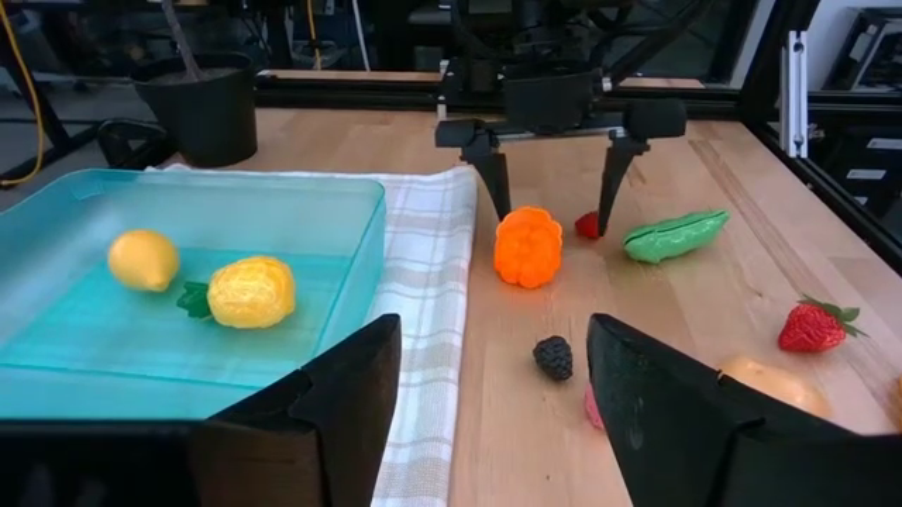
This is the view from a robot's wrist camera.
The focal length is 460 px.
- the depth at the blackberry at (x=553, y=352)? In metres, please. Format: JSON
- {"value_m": 0.275}
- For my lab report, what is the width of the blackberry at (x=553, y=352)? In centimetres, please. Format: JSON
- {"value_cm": 2.1}
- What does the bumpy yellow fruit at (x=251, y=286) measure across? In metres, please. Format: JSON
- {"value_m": 0.052}
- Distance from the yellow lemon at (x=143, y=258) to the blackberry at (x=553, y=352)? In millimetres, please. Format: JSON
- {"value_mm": 287}
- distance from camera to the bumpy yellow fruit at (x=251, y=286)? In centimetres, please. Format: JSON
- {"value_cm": 28.4}
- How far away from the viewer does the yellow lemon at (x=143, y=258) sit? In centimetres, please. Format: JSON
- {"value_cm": 31.7}
